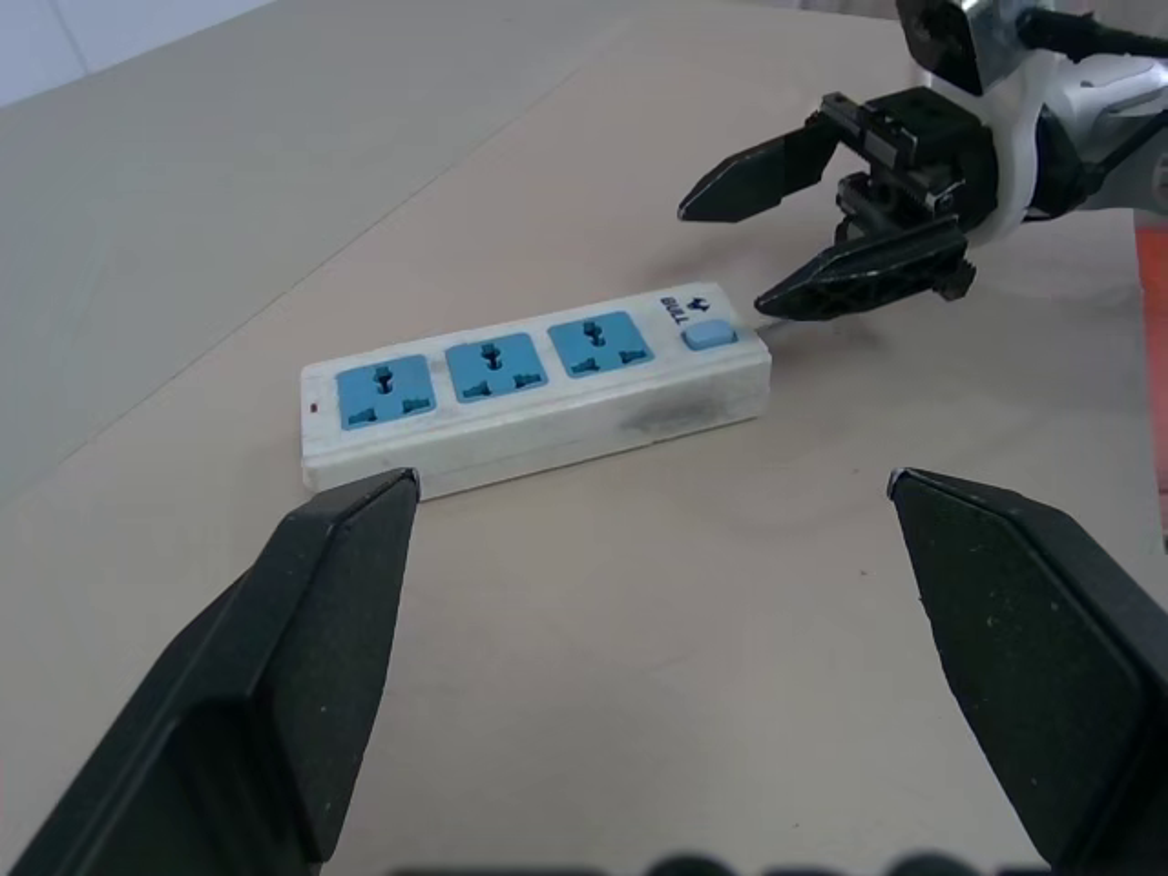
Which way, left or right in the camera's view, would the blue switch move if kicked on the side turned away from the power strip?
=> left
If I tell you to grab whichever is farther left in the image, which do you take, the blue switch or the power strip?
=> the power strip
